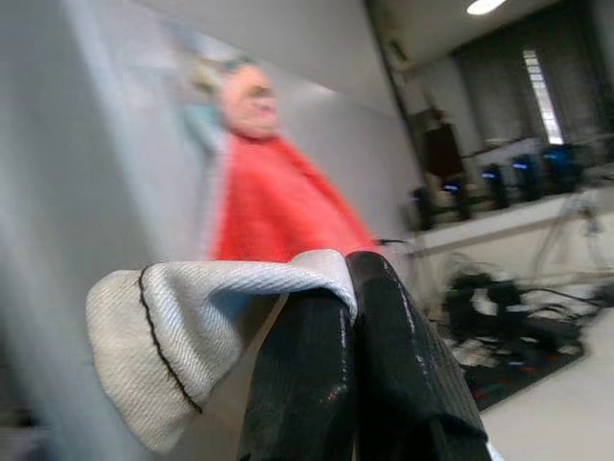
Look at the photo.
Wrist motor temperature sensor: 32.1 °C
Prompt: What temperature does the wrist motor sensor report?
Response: 32.1 °C

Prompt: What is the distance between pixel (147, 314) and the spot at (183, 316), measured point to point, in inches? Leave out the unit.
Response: 0.3

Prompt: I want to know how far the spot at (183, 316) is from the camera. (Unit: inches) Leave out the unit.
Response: 2.9

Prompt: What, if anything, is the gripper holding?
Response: A whitish cloth with dark stitching

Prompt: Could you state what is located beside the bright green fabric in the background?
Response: The brightly coloured fabric in the background is red, not green.

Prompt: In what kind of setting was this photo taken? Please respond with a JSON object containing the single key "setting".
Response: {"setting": "indoor room"}

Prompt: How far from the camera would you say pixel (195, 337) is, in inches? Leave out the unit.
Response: 2.8

